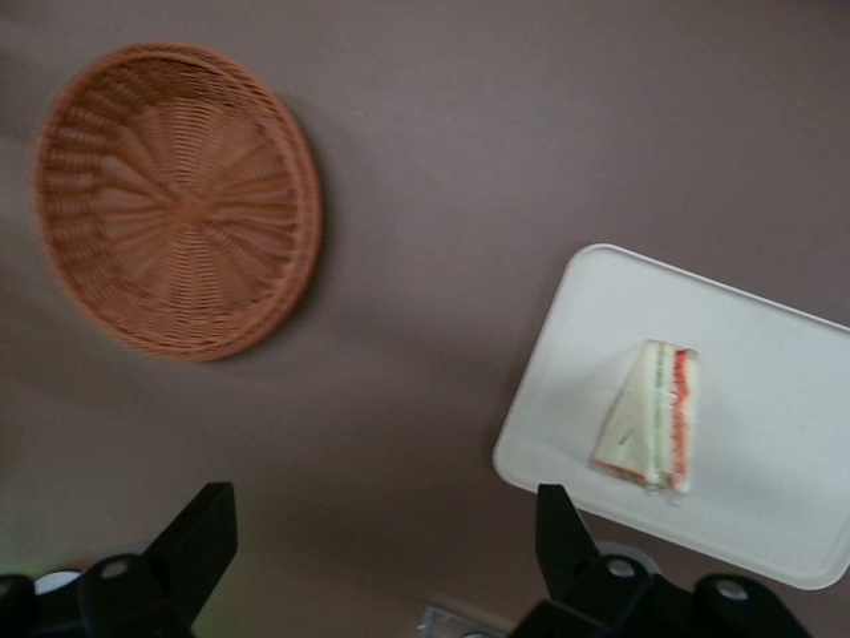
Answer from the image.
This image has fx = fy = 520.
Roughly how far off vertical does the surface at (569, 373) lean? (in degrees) roughly 89°
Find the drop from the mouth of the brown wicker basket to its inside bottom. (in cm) roughly 4.6 cm
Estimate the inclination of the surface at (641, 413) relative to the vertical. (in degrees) roughly 7°
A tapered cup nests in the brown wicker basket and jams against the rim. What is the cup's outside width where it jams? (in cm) roughly 27.2 cm
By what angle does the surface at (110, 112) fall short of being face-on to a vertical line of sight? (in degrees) roughly 54°
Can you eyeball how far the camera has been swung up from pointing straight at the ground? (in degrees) roughly 12°
